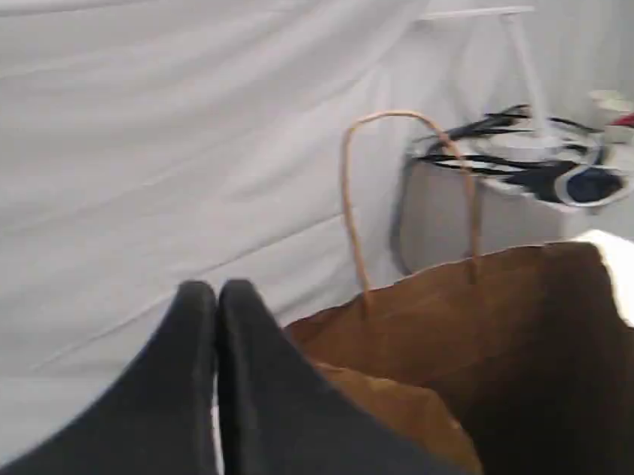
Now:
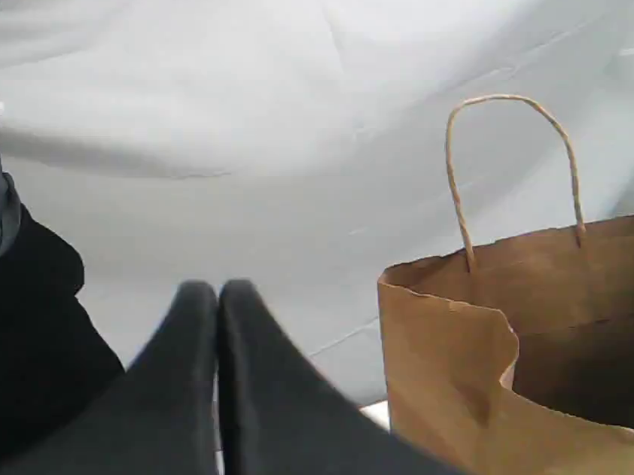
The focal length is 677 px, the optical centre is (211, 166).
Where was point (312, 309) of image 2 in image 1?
[120, 283]
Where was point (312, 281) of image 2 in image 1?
[121, 255]
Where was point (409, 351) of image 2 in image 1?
hidden
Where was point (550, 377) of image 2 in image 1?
hidden
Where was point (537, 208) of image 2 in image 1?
[330, 165]
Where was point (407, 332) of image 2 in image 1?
hidden
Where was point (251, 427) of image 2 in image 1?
on the gripper
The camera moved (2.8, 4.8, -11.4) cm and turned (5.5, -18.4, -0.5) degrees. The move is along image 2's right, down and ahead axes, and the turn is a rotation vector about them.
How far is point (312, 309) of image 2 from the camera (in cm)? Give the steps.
Match in image 1: (120, 283)
Lens distortion: small
Corrected for the turn = (120, 283) rotated by (-5.5, 18.4, 0.5) degrees = (339, 353)
Disparity in y = 353 - 309 = 44 px
Pixels from centre = 353 - 166 = 187 px
Depth = (focal length * move down - pixels from centre * move ahead) / disparity = (677 * 4.8 - 187 * (-11.4)) / 44 = (3249.6 - (-2131.8)) / 44 = 5381.4 / 44 = 122.3 cm
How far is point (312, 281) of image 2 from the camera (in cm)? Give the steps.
Match in image 1: (121, 255)
Lens distortion: small
Corrected for the turn = (121, 255) rotated by (-5.5, 18.4, 0.5) degrees = (340, 324)
Disparity in y = 324 - 281 = 43 px
Pixels from centre = 324 - 166 = 158 px
Depth = (focal length * move down - pixels from centre * move ahead) / disparity = (677 * 4.8 - 158 * (-11.4)) / 43 = (3249.6 - (-1801.2)) / 43 = 5050.8 / 43 = 117.5 cm
